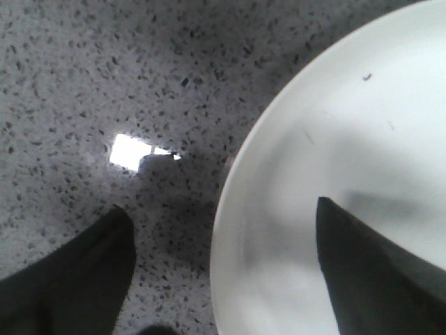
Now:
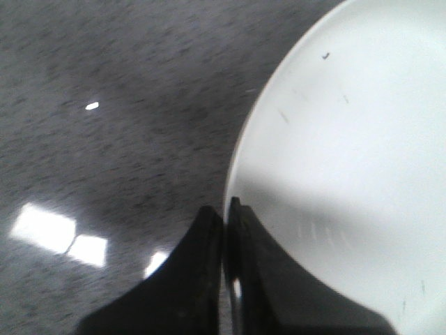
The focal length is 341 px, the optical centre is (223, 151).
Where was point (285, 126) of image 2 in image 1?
moved
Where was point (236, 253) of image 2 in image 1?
on the gripper
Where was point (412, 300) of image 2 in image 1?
out of view
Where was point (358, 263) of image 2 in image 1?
out of view
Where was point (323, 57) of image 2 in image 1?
moved
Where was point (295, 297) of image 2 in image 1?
on the gripper
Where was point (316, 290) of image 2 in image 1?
on the gripper
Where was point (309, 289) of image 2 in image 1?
on the gripper
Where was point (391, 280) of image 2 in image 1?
out of view
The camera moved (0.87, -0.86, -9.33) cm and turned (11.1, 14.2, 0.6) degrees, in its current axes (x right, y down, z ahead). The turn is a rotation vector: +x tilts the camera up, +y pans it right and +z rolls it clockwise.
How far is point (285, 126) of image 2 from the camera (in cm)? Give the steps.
Match in image 1: it moved, so can't triangulate
Depth ≈ 14.3 cm
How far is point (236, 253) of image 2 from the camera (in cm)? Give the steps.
Match in image 1: it moves with the camera, so can't triangulate
Depth ≈ 10.2 cm
